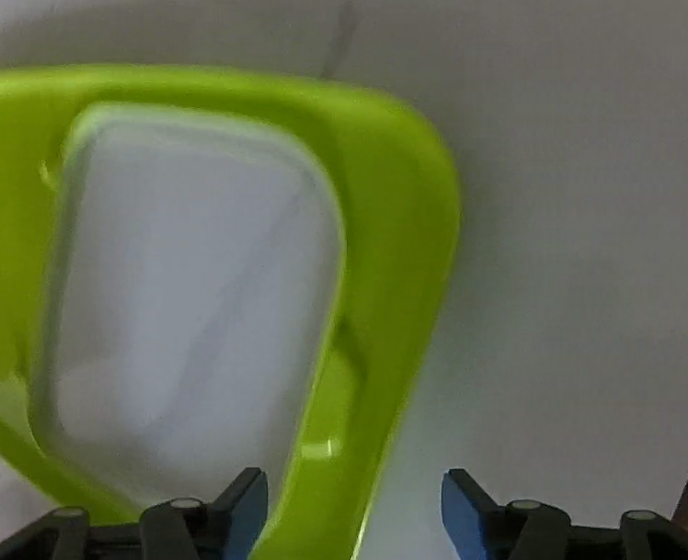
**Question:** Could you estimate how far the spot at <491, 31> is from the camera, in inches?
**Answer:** Approximately 8.8 in.

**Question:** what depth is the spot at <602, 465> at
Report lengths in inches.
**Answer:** Estimated at 8.1 in.

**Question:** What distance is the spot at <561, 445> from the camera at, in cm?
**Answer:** Maybe 21.2 cm.

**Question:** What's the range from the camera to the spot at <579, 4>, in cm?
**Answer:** Roughly 21.1 cm.

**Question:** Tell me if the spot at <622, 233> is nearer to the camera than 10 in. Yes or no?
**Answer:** yes

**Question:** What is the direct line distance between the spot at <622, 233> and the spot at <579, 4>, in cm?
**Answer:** I get 11.4 cm.

